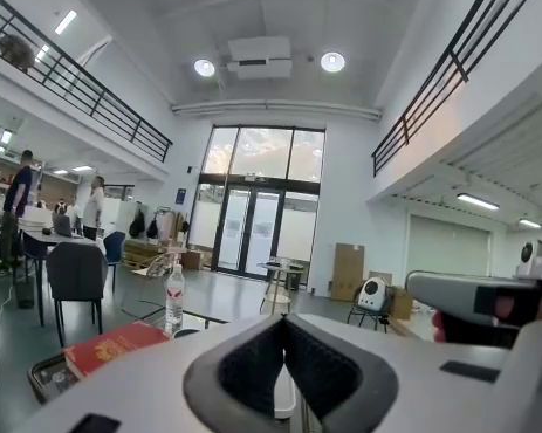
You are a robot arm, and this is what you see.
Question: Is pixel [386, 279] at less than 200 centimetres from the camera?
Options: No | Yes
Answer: No

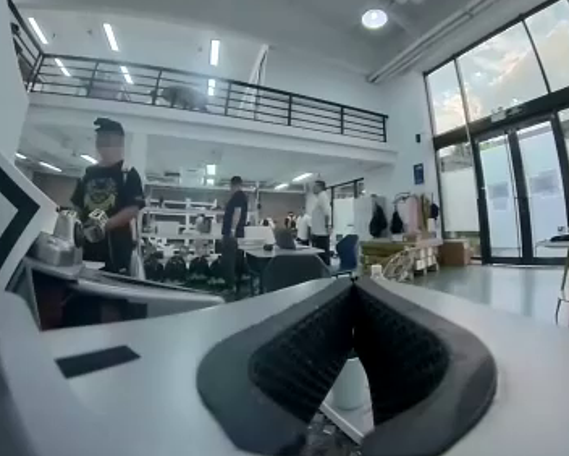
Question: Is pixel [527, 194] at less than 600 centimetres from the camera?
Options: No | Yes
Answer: Yes

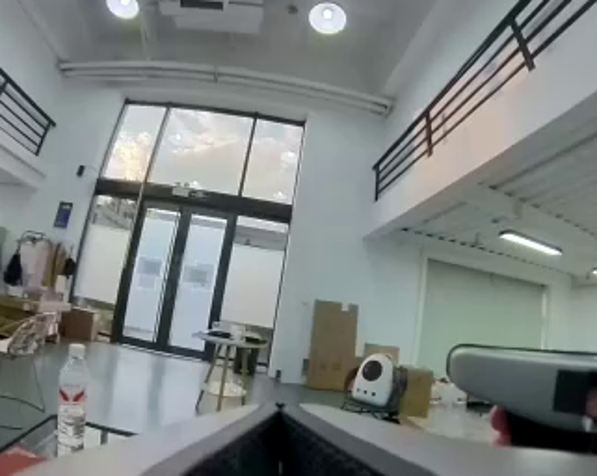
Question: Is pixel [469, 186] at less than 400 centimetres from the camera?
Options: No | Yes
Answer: Yes

